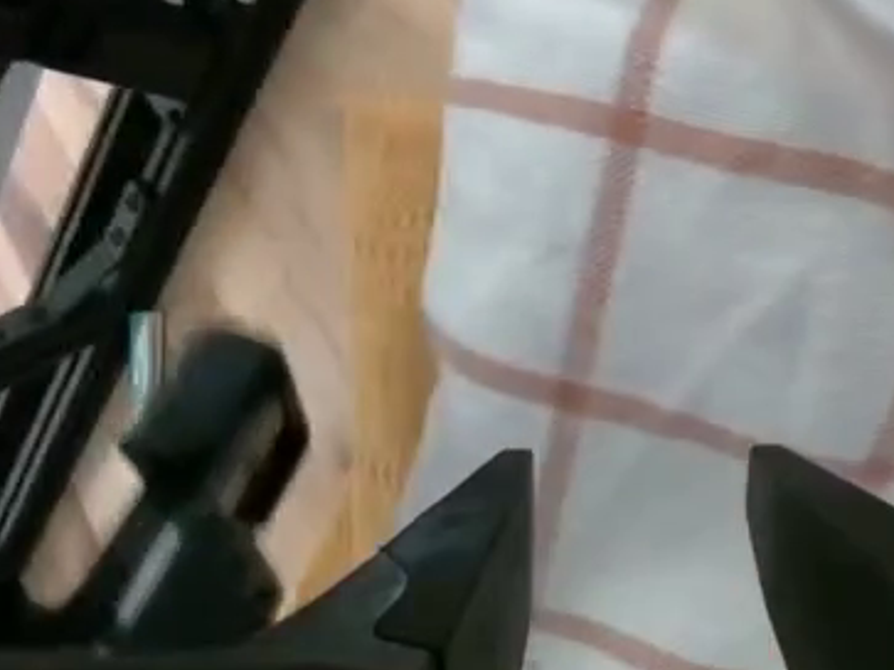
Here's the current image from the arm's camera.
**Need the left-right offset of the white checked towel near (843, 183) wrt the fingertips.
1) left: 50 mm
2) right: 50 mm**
2

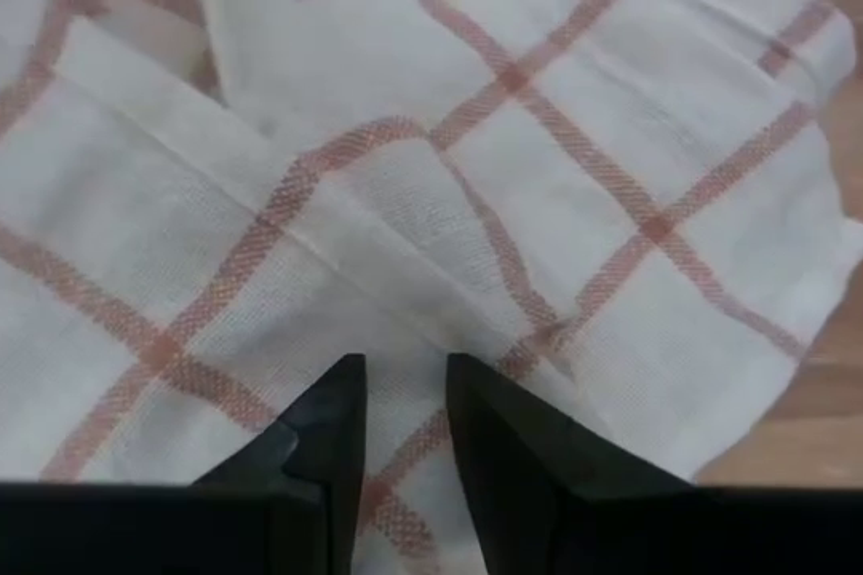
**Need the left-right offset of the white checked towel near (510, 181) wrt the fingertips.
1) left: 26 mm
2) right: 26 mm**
2

